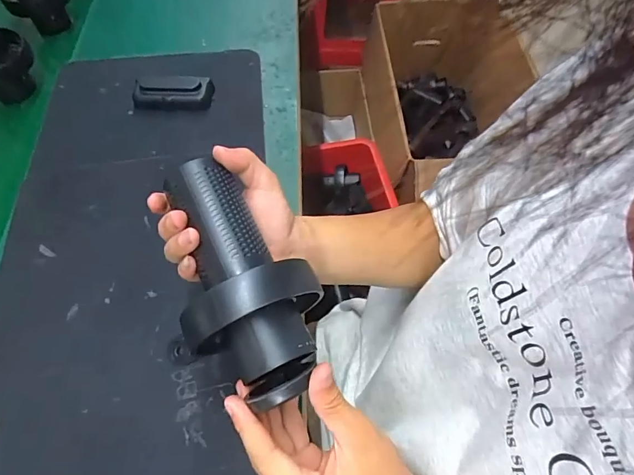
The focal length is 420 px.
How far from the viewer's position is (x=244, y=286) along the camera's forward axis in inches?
9.91

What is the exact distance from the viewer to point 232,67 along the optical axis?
2.051 ft

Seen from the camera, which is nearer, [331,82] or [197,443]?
[197,443]

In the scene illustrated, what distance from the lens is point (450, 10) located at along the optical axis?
1407 mm

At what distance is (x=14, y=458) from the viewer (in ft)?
1.186

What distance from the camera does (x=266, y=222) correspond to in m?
0.331

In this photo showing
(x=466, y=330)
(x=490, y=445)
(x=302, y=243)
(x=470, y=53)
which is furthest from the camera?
(x=470, y=53)

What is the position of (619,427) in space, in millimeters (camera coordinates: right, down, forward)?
(153, 96, 218)

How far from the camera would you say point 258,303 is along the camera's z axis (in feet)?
0.819

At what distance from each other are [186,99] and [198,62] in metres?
0.078

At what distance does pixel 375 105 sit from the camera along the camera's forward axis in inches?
65.10

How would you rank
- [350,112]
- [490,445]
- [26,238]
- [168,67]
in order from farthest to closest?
[350,112]
[168,67]
[26,238]
[490,445]

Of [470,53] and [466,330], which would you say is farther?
[470,53]

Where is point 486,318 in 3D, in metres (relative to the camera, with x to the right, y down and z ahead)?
(0.117, 0.056, 0.296)

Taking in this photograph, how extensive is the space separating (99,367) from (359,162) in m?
0.871

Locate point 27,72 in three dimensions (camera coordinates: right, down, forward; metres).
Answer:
(-0.416, -0.237, 0.587)

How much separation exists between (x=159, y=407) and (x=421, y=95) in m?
1.449

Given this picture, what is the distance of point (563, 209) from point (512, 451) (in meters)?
0.152

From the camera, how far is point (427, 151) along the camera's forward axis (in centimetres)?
157.1

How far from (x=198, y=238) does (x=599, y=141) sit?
9.76 inches

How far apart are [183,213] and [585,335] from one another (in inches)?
10.21

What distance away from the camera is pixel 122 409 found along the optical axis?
1.256ft

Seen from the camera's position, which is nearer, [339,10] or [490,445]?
[490,445]
